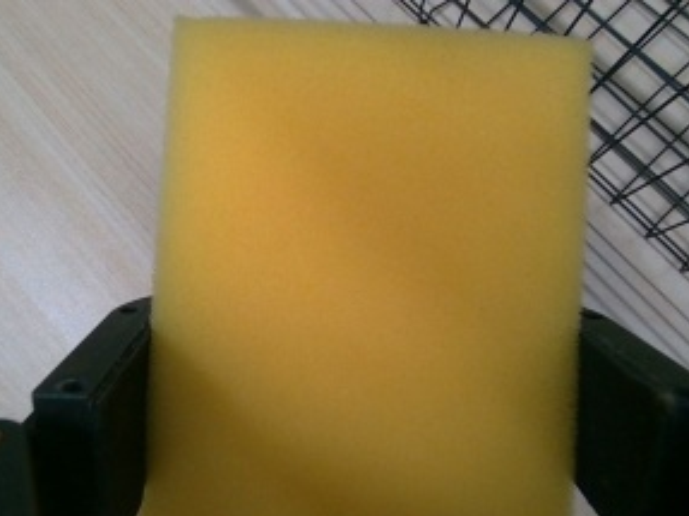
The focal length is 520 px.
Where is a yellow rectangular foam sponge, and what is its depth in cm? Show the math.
Pixel: (368, 313)
Endpoints: (154, 295), (576, 314)
Size in the image = sqrt((576 - 154)**2 + (314 - 295)**2) = 422 px
Real size ~ 6.7 cm
Depth = focal length * real size / size in the image = 520 * 6.7 / 422 = 8.3 cm
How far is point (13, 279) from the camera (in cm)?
16.1
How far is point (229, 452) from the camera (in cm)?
8.1
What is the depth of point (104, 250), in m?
0.161
